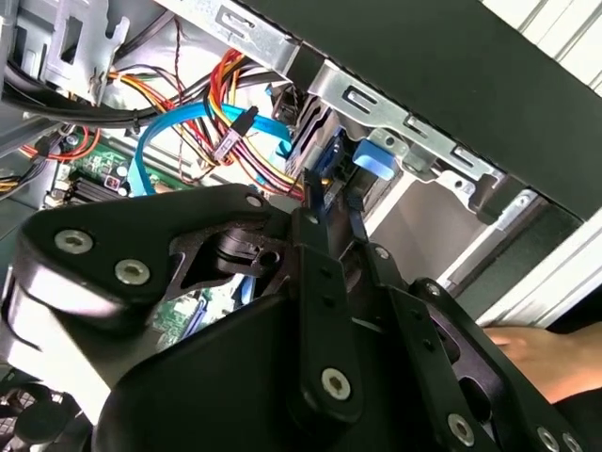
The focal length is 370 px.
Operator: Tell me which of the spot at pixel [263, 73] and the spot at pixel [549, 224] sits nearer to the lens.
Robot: spot at pixel [549, 224]
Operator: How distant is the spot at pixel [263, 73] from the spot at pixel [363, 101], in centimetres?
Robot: 10.6
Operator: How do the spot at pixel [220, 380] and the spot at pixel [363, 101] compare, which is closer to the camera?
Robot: spot at pixel [220, 380]
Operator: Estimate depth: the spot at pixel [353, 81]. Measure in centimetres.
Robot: 12.5
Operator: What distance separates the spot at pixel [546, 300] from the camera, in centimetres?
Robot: 40.3
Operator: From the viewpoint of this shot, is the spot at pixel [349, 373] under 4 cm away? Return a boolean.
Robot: false
